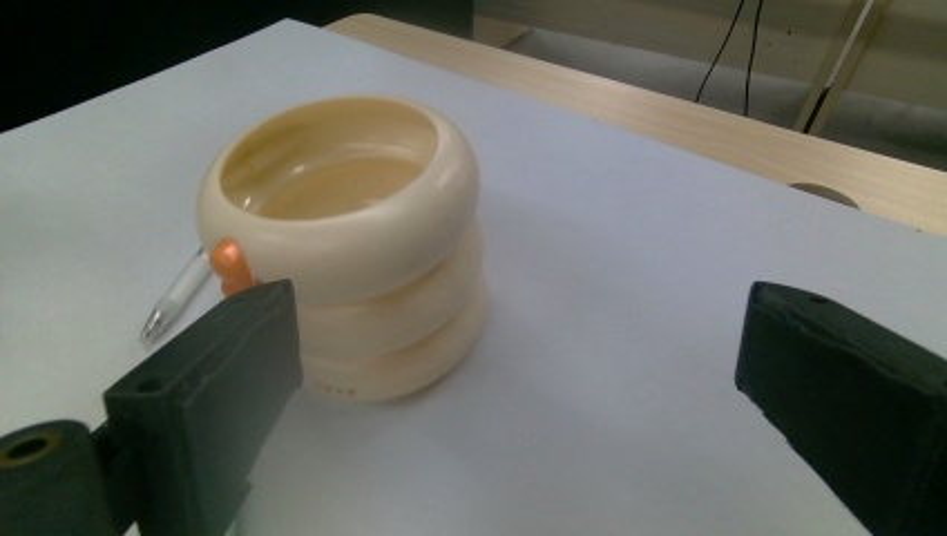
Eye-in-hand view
Query: In the real world, how wide is the cream ribbed holder?
A. 4.7 cm B. 9.4 cm C. 37.9 cm D. 18.9 cm
Result: B.
Query: Compute the depth of the white pen in camera coordinates.
A. 27.5 cm B. 17.6 cm
Result: A.
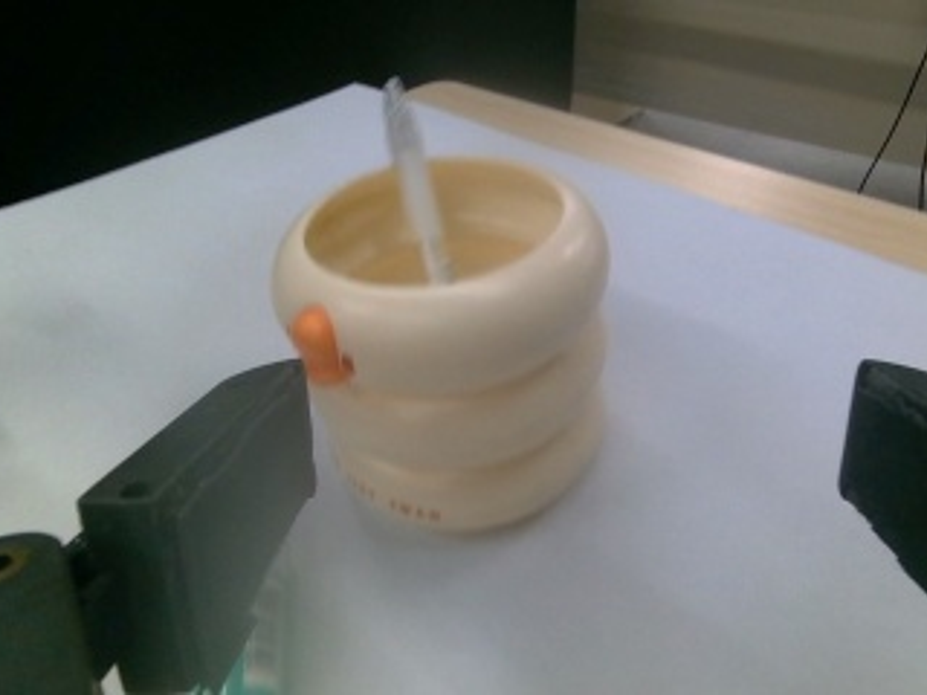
Query: In the real world, how wide is the cup?
A. 9.3 cm B. 5.5 cm C. 3.2 cm D. 1.9 cm
Result: A.
Query: Compute the depth of the cup in camera coordinates.
A. 8.2 cm B. 16.4 cm
Result: B.
